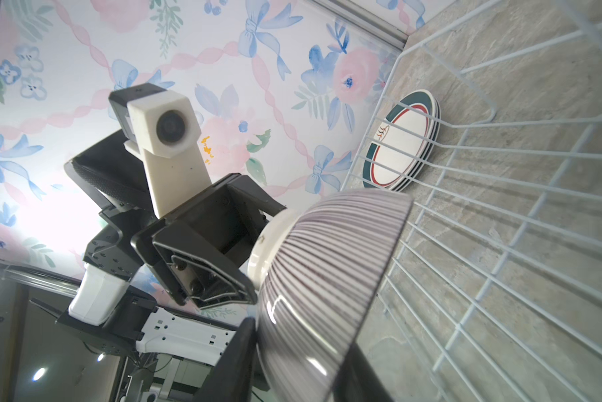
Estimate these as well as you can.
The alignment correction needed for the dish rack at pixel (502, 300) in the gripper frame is 18.3 centimetres to the right and 7.1 centimetres down.
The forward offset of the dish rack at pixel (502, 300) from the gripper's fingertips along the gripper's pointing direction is 7.3 centimetres.
